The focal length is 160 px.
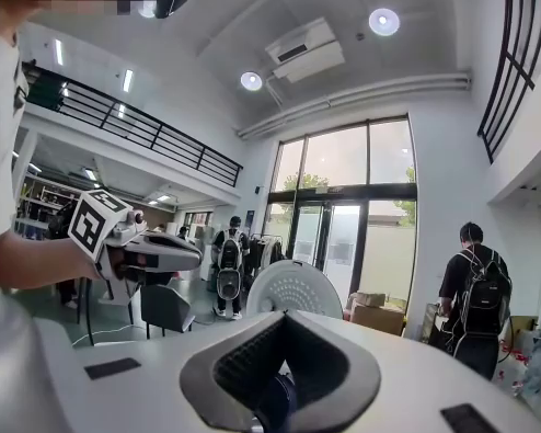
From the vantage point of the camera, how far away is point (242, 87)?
439.8 cm

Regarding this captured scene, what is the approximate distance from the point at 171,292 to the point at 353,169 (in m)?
3.72

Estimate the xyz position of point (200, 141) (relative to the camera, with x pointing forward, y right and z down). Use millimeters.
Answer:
(4580, -2047, -2186)

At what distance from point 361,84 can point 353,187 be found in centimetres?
245.8

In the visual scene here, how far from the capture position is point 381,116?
3.06 metres

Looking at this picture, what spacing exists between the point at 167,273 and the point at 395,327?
1974 millimetres

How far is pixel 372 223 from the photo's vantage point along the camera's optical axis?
277.3 centimetres

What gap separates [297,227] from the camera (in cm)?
387.4

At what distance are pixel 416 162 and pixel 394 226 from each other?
4.036ft

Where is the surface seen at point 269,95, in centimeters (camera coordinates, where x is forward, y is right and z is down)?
(447.3, -8.1, -362.3)

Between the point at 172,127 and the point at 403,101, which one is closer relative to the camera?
the point at 403,101

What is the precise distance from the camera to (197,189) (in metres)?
4.43

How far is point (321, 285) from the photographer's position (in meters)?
0.32

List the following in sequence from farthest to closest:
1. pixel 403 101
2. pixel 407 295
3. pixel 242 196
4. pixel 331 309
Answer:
1. pixel 242 196
2. pixel 403 101
3. pixel 407 295
4. pixel 331 309

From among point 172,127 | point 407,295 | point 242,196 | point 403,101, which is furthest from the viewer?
point 242,196

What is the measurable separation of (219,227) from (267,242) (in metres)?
2.02

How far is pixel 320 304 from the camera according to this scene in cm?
31.4

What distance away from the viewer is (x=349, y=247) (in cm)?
292.3

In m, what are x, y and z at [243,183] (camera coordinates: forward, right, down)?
(5.342, -0.867, -1.061)

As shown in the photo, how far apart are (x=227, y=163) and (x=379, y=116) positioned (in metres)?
4.48

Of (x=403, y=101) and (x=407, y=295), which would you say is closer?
(x=407, y=295)

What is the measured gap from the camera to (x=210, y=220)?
621.6 cm

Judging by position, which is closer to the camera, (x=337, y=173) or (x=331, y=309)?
(x=331, y=309)
